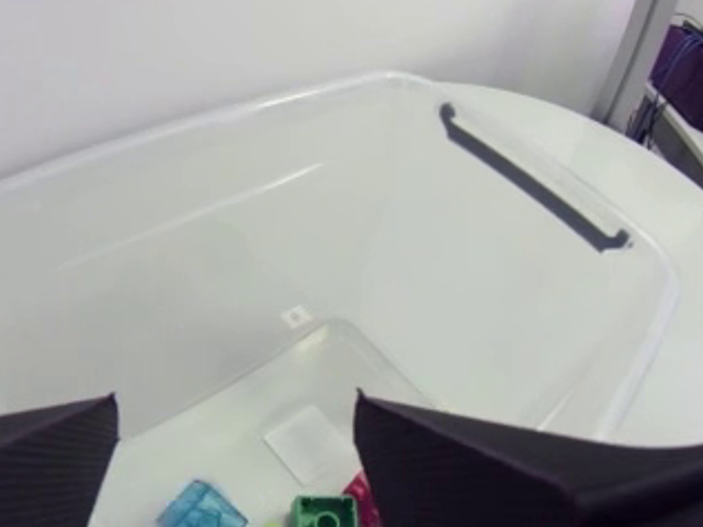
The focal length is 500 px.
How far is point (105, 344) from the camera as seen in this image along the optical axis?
20.8cm

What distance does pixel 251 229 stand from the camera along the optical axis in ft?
0.791

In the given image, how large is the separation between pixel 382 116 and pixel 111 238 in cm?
16.0

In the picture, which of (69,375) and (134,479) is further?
(134,479)

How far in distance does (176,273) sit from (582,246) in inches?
7.82

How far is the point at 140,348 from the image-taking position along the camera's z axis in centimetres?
22.8

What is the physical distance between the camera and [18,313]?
0.535 ft

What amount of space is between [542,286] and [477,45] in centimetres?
67.9

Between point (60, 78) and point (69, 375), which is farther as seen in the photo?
point (60, 78)

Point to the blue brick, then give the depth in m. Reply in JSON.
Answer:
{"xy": [205, 514], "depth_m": 0.217}

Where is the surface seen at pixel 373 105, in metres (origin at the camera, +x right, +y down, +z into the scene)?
(0.014, -0.084, 0.261)

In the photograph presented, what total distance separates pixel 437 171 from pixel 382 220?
54 millimetres

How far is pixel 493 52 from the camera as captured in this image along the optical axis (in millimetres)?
854

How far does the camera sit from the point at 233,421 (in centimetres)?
28.8

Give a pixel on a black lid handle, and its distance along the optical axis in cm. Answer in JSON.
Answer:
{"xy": [533, 180], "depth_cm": 24.8}

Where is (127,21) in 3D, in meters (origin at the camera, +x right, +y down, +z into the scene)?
(-0.193, -0.227, 0.389)

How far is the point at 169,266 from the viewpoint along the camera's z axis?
0.702 ft

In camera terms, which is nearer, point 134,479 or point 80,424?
point 80,424

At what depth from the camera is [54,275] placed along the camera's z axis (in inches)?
6.66
